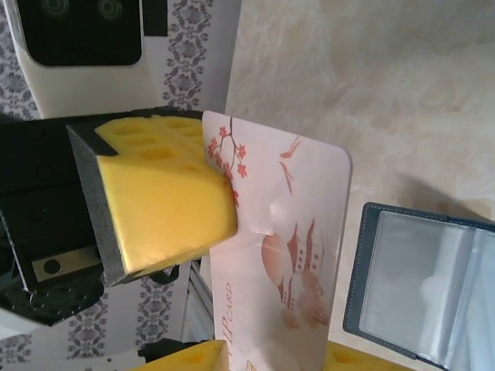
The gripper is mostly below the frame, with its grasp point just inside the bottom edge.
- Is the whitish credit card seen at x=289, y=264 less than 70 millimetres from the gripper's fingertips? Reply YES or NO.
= YES
